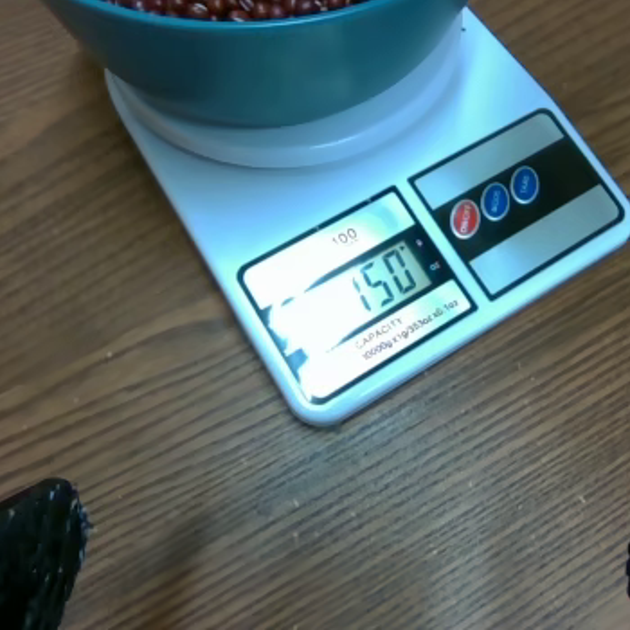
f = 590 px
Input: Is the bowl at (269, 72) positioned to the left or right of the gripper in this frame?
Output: left
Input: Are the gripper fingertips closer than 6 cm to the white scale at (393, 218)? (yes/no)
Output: no
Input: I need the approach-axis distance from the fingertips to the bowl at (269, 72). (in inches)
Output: 3.9 in
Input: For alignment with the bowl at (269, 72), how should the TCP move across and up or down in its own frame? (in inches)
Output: 1.1 in left / 2.4 in up
